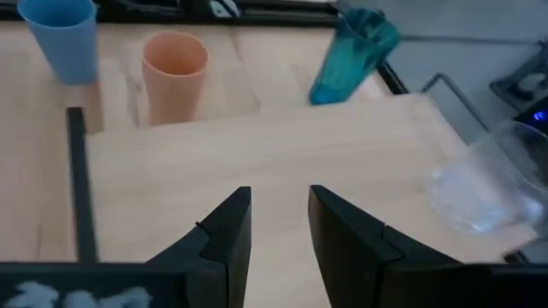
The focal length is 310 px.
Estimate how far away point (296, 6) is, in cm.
68.2
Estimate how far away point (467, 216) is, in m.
0.294
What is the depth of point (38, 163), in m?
0.370
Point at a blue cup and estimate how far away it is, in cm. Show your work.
Position in the image: (57, 10)
Opposite edges: (41, 48), (95, 16)
Apparent size = sqrt((95 - 41)**2 + (48 - 16)**2) = 63 px
True size ~ 8.0 cm
Distance = focal length * true size / apparent size = 310 * 8.0 / 63 = 39.4 cm
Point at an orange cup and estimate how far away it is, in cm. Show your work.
Position in the image: (174, 59)
Opposite edges: (144, 78), (204, 78)
Apparent size = 204 - 144 = 60 px
True size ~ 6.9 cm
Distance = focal length * true size / apparent size = 310 * 6.9 / 60 = 35.6 cm
